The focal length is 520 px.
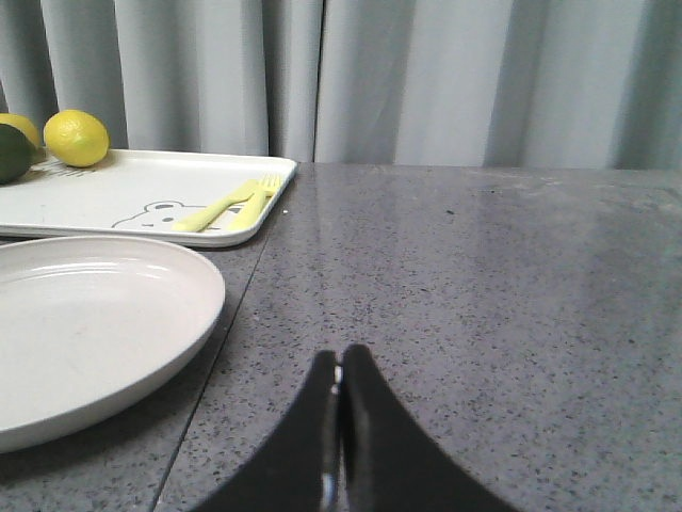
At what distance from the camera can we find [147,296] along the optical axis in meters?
0.342

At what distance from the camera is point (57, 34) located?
0.665 m

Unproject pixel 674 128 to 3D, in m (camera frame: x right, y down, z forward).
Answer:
(0.445, -0.152, 0.701)

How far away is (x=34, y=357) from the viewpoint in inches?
11.13

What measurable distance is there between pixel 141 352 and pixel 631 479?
0.241 metres

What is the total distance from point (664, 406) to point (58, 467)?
276mm

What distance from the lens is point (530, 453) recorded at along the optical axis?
22.7 cm

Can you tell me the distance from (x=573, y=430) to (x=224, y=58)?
1.911 ft

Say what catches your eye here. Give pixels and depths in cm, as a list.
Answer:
- plate (85, 331): 30.6 cm
- tray (137, 191): 54.9 cm

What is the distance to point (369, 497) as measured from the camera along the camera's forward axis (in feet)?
0.209

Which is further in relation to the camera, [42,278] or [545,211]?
[545,211]

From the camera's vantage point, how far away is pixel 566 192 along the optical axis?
594 mm

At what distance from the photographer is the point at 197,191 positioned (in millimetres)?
553

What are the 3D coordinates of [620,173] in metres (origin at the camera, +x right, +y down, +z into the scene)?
(0.364, -0.090, 0.682)

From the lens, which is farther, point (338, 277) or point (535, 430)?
point (338, 277)

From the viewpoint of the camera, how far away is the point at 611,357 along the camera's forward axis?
29.6 cm

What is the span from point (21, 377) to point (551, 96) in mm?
671

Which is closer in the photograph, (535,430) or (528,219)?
(535,430)
